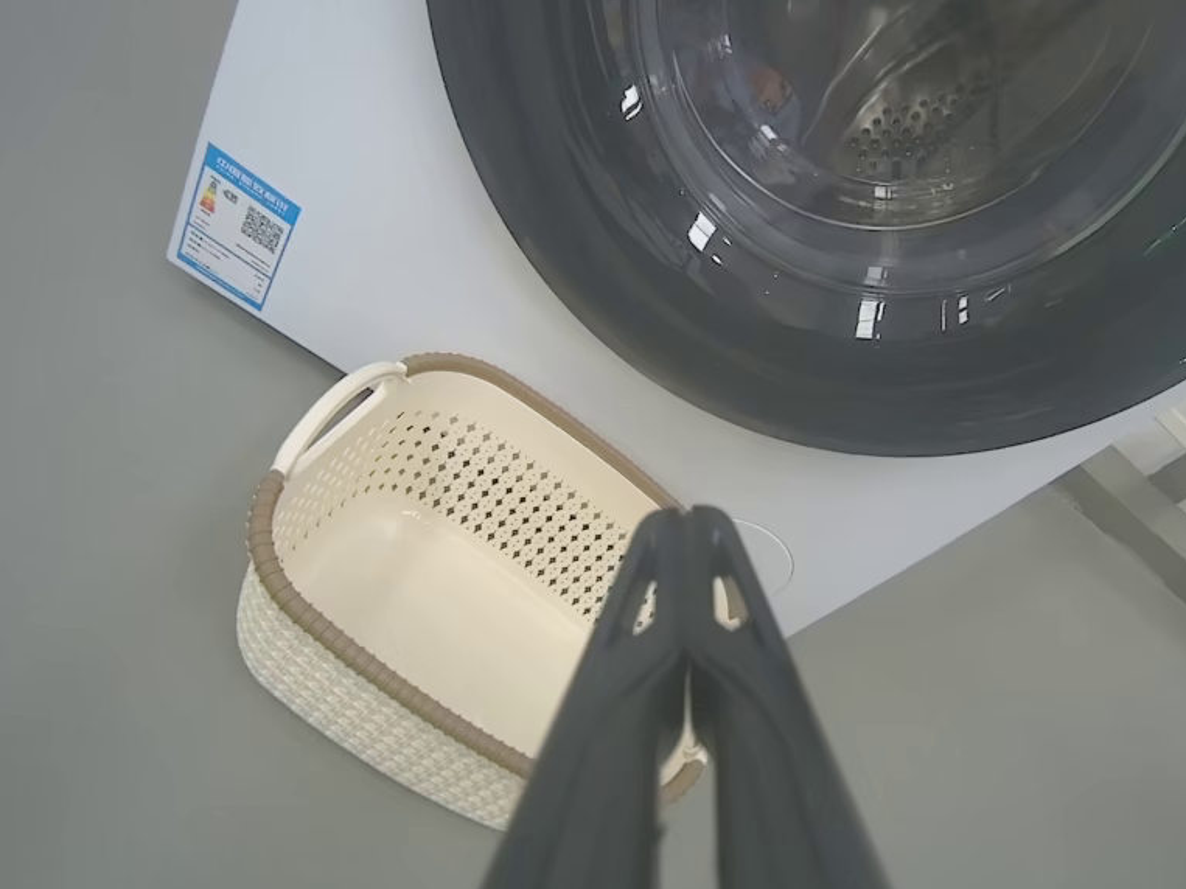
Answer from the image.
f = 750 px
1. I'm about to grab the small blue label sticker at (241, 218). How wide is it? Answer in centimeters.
Somewhere near 7.3 centimeters.
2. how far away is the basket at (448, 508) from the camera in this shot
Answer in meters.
Looks like 0.560 meters.
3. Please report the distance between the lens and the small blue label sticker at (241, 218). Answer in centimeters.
It's about 49.9 centimeters away.
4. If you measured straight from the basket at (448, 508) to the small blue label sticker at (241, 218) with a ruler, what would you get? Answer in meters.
Estimated: 0.244 meters.
